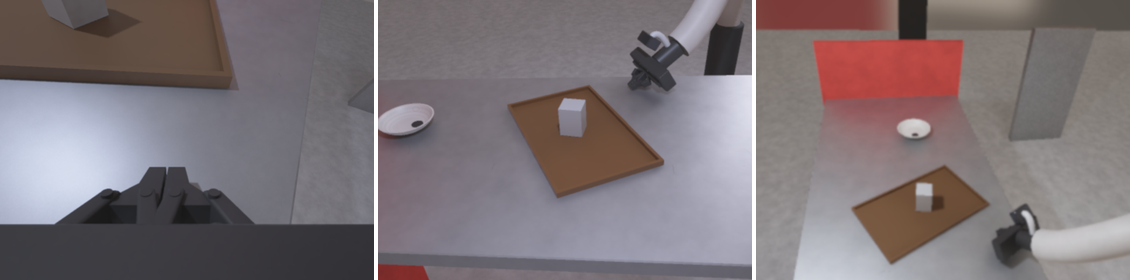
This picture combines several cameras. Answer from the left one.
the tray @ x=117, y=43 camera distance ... 16.7 cm.
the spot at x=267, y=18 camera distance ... 22.7 cm.
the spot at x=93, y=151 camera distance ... 10.6 cm.
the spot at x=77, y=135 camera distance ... 11.2 cm.
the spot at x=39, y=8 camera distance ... 19.7 cm.
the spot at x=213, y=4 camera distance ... 21.3 cm.
